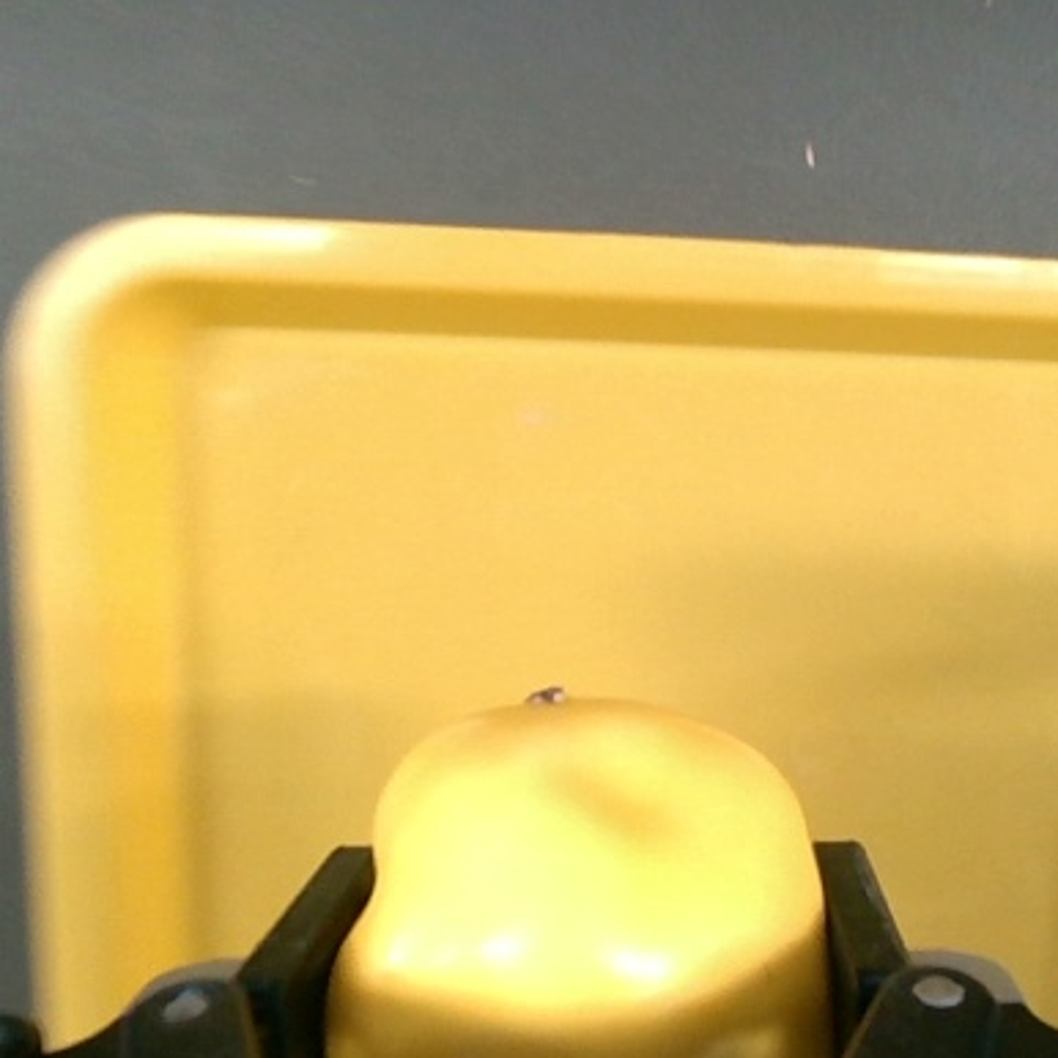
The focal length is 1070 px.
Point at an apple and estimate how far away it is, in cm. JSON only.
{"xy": [582, 977], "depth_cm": 12.4}
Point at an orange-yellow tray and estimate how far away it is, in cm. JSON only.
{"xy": [982, 535], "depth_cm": 30.0}
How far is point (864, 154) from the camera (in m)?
0.284
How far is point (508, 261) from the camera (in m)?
0.256
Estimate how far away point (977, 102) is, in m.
0.285
